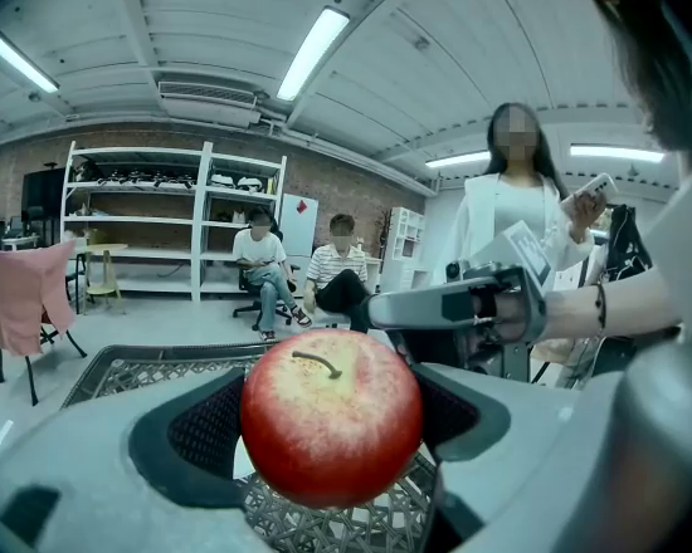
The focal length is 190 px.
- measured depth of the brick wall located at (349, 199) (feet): 12.1
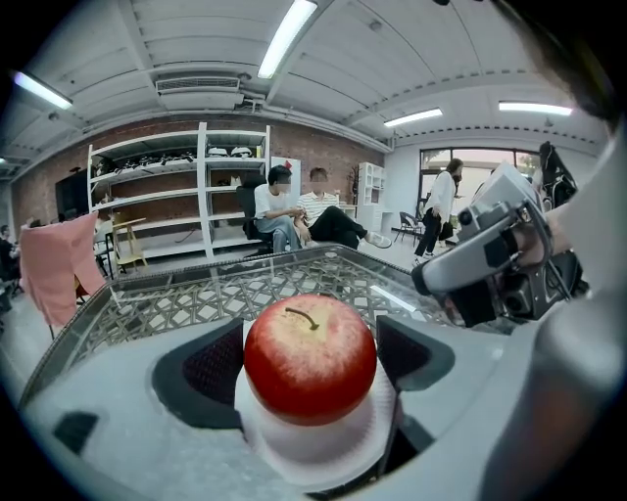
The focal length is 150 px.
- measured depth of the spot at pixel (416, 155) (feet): 11.8
